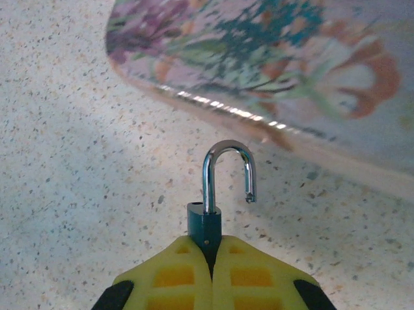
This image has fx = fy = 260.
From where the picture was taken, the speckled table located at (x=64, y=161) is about 18.3 centimeters away.
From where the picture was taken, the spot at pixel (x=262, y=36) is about 13.9 centimeters away.
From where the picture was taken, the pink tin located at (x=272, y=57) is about 13.6 centimeters away.
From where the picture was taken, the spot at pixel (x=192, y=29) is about 15.8 centimeters away.
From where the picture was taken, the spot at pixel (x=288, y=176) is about 12.9 centimeters away.
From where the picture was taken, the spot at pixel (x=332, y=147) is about 11.9 centimeters away.
